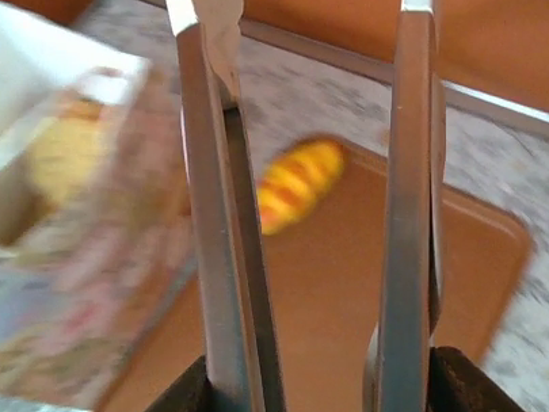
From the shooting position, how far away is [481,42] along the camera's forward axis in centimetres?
53.6

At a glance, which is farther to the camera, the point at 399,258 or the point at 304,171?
the point at 304,171

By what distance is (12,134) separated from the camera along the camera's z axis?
1.314ft

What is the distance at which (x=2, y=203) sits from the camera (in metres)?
0.421

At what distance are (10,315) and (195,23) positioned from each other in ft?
0.820

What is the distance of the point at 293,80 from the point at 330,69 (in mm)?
46

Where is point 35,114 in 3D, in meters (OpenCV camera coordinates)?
(-0.177, -0.068, 0.406)

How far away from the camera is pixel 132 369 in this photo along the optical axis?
49.3 cm

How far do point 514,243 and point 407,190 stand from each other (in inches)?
17.05

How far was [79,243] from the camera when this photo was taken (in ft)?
1.045

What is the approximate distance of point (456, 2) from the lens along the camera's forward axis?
514 mm

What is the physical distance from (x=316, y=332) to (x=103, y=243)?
216 mm

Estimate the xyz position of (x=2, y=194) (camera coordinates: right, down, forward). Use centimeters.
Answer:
(-20.6, -0.9, 41.7)

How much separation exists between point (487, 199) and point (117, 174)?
354 millimetres

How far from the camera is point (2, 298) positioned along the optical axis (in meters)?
0.291

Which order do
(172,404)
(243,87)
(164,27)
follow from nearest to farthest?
1. (172,404)
2. (243,87)
3. (164,27)

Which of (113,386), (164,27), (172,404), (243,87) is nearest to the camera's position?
(172,404)

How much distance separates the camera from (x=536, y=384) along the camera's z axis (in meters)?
0.420

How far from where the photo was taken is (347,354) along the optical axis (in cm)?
46.0

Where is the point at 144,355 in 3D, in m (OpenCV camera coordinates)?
(-0.118, 0.137, 0.497)

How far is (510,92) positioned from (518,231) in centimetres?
17.7

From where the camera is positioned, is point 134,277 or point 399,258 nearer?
point 399,258

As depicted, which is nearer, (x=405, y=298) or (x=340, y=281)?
(x=405, y=298)
